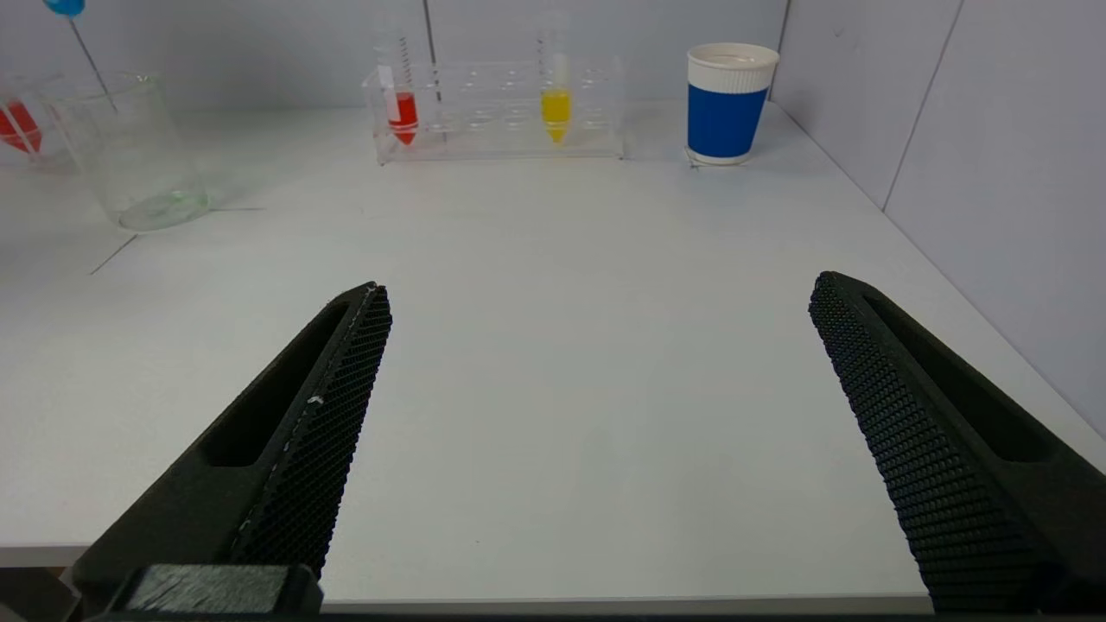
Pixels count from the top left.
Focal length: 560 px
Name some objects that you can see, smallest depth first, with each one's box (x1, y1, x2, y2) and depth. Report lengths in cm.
1. clear plastic beaker: [40, 73, 210, 232], 40.5 cm
2. blue paper cup: [687, 43, 779, 165], 46.8 cm
3. test tube: [373, 2, 418, 145], 48.8 cm
4. clear test tube rack: [363, 58, 626, 165], 54.2 cm
5. test tube: [537, 11, 572, 144], 62.6 cm

